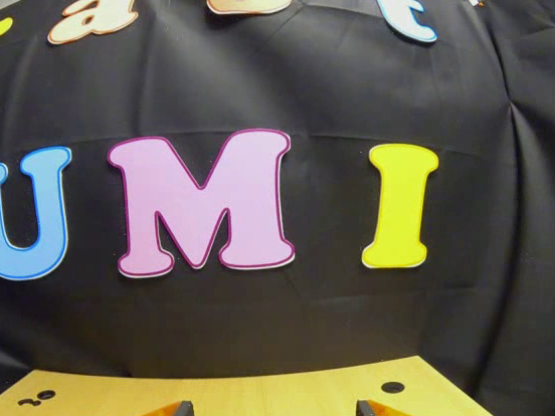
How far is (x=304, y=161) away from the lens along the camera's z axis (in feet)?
2.124

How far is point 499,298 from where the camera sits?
690 mm

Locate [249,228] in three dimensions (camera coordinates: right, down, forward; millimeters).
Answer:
(-54, 45, 632)

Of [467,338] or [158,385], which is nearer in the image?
[158,385]

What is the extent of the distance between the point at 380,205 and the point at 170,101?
49.6cm

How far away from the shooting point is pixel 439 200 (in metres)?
0.690

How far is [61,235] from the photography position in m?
0.564

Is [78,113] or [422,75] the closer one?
[78,113]

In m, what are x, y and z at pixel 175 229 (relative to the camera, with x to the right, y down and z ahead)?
(-0.198, 0.043, 0.607)

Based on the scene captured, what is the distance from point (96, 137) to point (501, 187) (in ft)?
3.177

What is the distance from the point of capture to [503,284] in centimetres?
69.6

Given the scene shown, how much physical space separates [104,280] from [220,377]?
373 mm

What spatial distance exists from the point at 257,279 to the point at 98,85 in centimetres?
58.5

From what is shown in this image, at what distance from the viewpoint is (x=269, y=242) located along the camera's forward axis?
640 millimetres

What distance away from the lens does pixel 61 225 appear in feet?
1.847

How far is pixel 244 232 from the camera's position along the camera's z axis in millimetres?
630

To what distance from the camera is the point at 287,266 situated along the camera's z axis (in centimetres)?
65.1

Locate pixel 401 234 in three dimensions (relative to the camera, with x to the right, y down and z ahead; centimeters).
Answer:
(27.5, 5.8, 67.8)

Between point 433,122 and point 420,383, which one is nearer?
point 420,383

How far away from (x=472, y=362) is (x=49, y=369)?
114.1cm

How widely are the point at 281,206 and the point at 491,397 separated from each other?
78.0 cm
